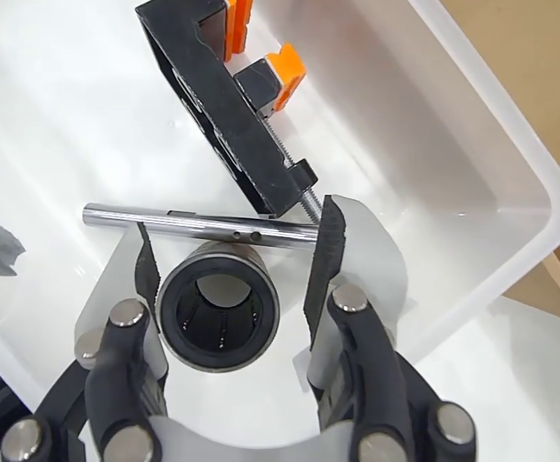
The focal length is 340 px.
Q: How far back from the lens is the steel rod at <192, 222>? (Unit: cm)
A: Approximately 18.9 centimeters.
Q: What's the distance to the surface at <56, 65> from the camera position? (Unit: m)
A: Approximately 0.192 meters.
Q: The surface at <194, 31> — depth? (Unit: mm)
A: Approximately 138 millimeters.
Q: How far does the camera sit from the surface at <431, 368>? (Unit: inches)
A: Approximately 9.1 inches.
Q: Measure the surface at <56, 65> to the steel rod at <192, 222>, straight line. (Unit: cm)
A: Approximately 12.7 centimeters.
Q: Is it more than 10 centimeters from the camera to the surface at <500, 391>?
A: Yes.
